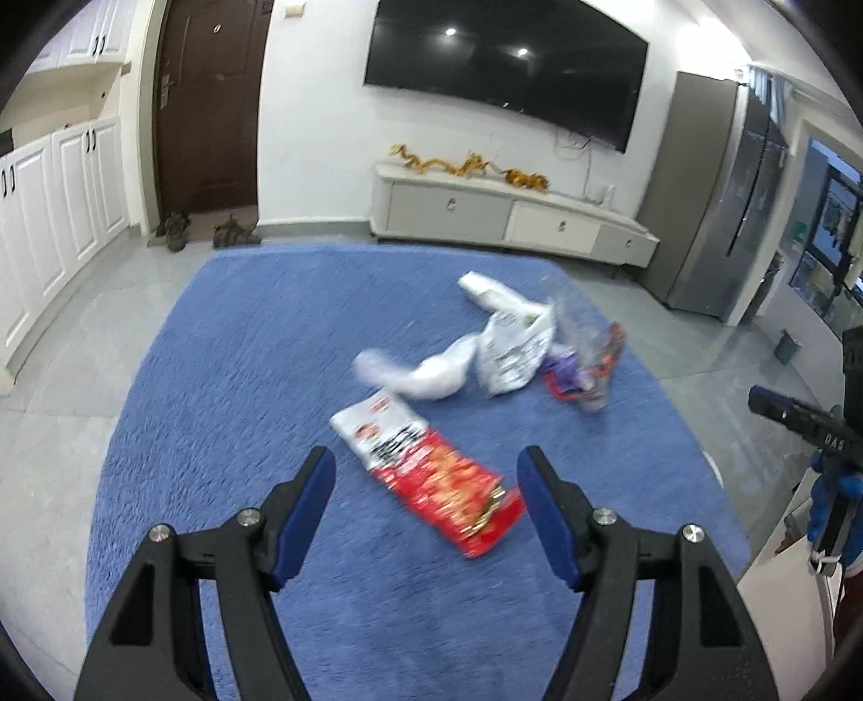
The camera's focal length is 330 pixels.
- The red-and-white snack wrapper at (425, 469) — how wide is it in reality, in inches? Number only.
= 2.1
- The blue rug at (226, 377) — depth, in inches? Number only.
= 10.2
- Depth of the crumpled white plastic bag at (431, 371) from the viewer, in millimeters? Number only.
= 264
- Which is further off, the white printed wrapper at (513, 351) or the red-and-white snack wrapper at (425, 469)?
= white printed wrapper
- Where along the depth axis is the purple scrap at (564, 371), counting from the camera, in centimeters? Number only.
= 30.2
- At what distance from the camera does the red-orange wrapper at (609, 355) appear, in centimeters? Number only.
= 33.3
